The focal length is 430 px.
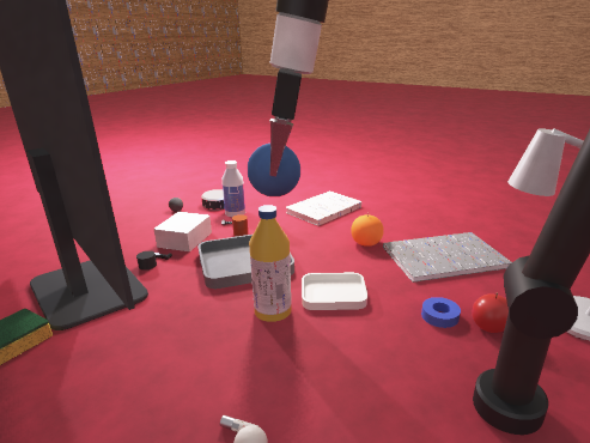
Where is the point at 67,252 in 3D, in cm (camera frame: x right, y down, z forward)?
(-40.7, 5.6, 80.4)

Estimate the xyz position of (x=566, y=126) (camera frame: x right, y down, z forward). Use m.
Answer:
(1.463, -0.512, 2.239)

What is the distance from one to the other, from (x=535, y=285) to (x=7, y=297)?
914mm

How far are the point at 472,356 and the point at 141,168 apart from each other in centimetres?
134.9

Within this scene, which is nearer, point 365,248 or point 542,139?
point 542,139

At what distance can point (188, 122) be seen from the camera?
94.43 inches

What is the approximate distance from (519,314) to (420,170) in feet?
3.773

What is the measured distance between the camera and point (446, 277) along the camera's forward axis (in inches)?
34.67

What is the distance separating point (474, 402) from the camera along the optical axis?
56.6 centimetres

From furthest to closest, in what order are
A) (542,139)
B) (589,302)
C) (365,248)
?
(365,248) → (589,302) → (542,139)

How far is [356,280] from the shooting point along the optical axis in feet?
2.866

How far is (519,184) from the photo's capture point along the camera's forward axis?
0.656 metres

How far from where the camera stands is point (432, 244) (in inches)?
38.99

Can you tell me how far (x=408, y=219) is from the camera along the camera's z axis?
115.7cm

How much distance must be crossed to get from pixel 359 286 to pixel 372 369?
0.229 metres

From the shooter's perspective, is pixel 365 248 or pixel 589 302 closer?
pixel 589 302

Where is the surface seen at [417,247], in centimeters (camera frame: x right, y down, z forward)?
(28.6, 6.0, 98.1)

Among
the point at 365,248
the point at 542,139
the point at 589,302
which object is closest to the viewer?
the point at 542,139

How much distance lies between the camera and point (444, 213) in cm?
119.0

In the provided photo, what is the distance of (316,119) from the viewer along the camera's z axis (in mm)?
2468

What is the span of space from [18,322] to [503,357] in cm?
74.5

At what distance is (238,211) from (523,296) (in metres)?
0.848
